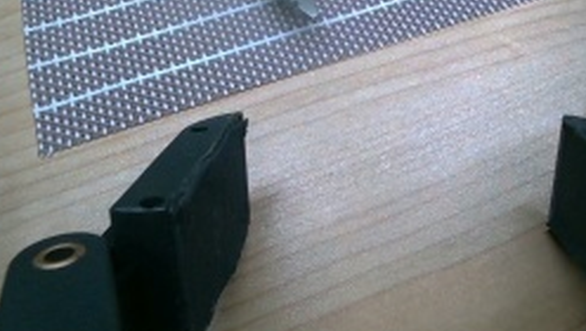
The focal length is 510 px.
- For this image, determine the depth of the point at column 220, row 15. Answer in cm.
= 13.2
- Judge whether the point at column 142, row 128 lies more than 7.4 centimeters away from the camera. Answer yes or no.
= Yes
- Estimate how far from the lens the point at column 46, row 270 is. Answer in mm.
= 64
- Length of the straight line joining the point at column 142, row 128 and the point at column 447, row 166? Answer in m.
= 0.068
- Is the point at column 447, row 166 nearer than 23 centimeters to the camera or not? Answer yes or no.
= Yes
